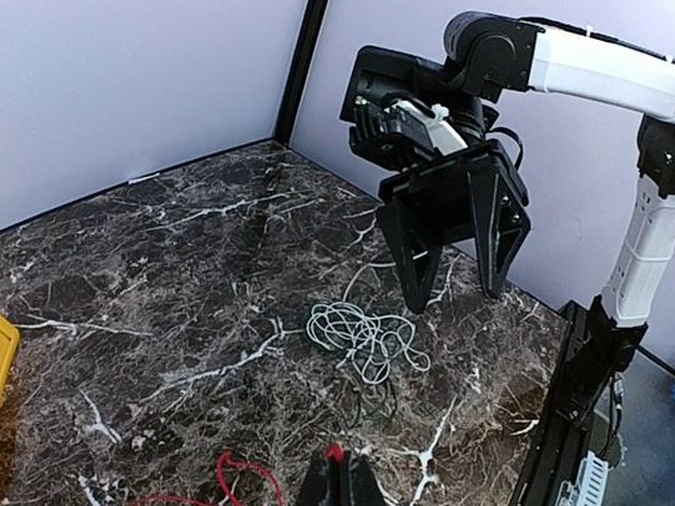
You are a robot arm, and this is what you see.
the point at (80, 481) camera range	29.1 centimetres
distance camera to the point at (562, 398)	51.8 centimetres
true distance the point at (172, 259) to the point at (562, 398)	56.6 centimetres
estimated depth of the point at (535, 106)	65.9 centimetres
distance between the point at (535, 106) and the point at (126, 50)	66.9 centimetres
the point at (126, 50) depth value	53.0 centimetres
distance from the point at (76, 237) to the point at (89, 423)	28.3 centimetres
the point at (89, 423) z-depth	33.7 centimetres
